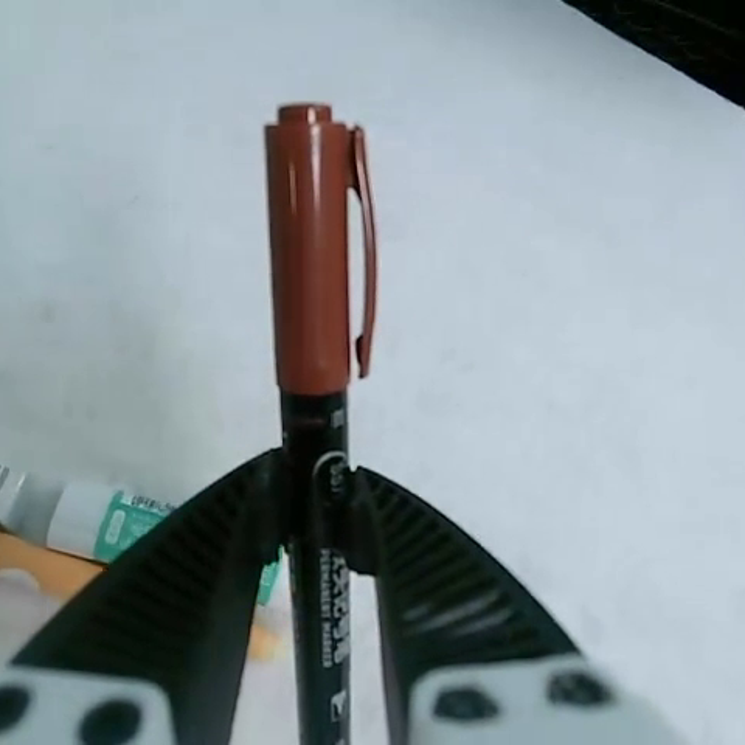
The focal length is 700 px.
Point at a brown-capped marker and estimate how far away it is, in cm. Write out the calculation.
Position in the image: (314, 250)
Opposite edges: (316, 105), (330, 395)
Apparent size = √((330 - 316)² + (395 - 105)²) = 290 px
True size ≈ 4.4 cm
Depth = focal length · true size / apparent size = 700 · 4.4 / 290 = 10.6 cm
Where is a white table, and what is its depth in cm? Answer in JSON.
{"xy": [612, 311], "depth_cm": 27.4}
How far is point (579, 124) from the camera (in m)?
0.308
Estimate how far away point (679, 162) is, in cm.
31.4
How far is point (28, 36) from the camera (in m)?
0.257
